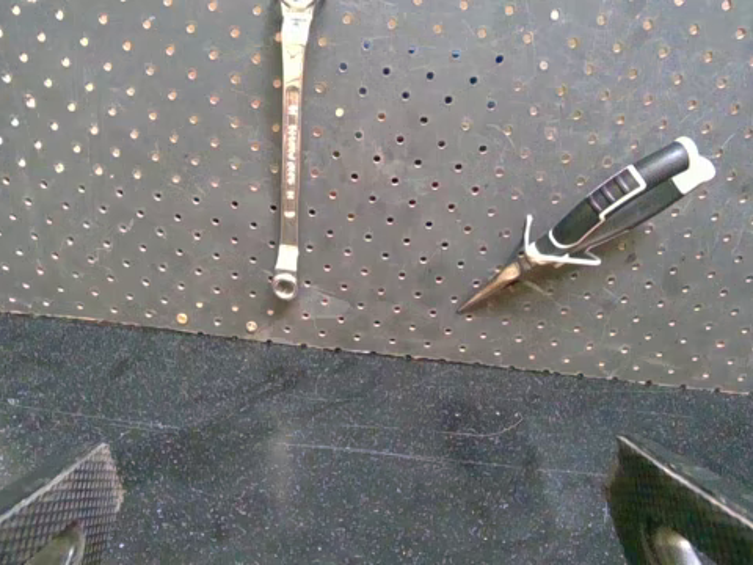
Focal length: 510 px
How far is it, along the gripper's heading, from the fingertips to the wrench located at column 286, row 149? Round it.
24 centimeters
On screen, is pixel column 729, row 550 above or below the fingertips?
below
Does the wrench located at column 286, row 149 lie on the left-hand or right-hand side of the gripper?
left
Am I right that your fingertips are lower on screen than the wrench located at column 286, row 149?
yes
